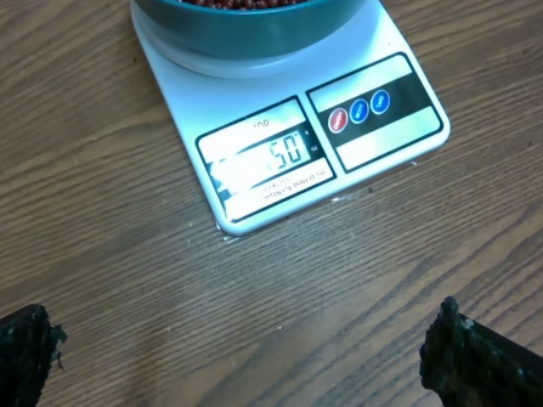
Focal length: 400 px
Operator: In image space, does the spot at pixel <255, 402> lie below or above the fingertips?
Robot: below
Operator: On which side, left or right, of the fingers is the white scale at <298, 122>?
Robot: right
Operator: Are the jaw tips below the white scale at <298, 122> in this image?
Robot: yep
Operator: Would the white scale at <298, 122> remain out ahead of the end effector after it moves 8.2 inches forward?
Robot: nope
